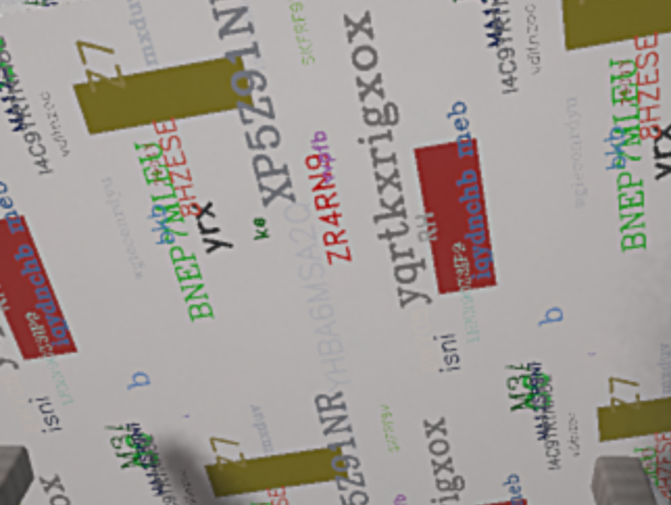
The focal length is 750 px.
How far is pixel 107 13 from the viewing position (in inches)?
4.43

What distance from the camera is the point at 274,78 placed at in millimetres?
115

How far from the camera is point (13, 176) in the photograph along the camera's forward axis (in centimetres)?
12.5

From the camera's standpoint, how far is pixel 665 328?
130mm

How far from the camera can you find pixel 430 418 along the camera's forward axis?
0.14m

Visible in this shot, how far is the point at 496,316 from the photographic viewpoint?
0.431 ft

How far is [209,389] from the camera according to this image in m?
0.14

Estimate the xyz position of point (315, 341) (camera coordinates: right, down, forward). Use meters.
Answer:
(-0.003, 0.016, 0.136)

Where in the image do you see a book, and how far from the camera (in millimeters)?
[299, 266], 129 millimeters

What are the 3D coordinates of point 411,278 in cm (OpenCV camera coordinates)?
(1.3, 0.4, 12.9)

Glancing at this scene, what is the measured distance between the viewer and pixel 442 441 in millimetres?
144
